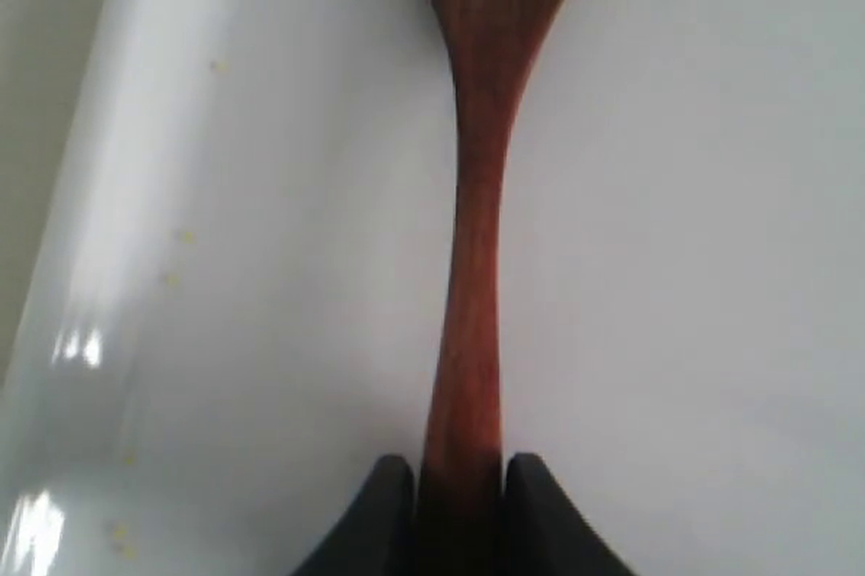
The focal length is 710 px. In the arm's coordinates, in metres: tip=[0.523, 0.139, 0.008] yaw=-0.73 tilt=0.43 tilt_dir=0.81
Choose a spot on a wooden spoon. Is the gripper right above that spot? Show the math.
Wooden spoon: pixel (466, 334)
Where the gripper would land: (457, 507)
Gap right in the image ≈ 0.000 m
Gap up in the image ≈ 0.028 m
Image right, in the arm's axes = (cos(yaw), sin(yaw)) = (cos(-0.73), sin(-0.73)) = (0.745, -0.667)
Image up, in the arm's axes = (-sin(yaw), cos(yaw)) = (0.667, 0.745)
Move = gap right · image right + gap up · image up = 0.000 · (0.745, -0.667) + 0.028 · (0.667, 0.745) = (0.019, 0.021) m
New position = tip + move = (0.523, 0.139) + (0.019, 0.021) = (0.542, 0.160) m
Length of the move = √(0.019² + 0.021²) = 0.028 m
Lined up (within 0.02 m)? 0.028 ≥ 0.02, so no
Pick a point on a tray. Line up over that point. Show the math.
Tray: pixel (727, 290)
Where the gripper would land: (457, 507)
Gap right in the image ≈ 0.052 m
Gap up in the image ≈ 0.040 m
Image right, in the arm's axes = (cos(yaw), sin(yaw)) = (cos(-0.73), sin(-0.73)) = (0.745, -0.667)
Image up, in the arm's axes = (-sin(yaw), cos(yaw)) = (0.667, 0.745)
Move = gap right · image right + gap up · image up = 0.052 · (0.745, -0.667) + 0.040 · (0.667, 0.745) = (0.065, -0.005) m
New position = tip + move = (0.523, 0.139) + (0.065, -0.005) = (0.588, 0.134) m
Length of the move = √(0.065² + (-0.005)²) = 0.065 m
Lined up before moving (within 0.02 m)? 0.065 ≥ 0.02, so no
